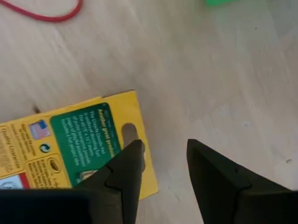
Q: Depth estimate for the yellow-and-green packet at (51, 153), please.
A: roughly 4.7 inches
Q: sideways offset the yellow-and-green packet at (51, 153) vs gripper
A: 2.6 inches left
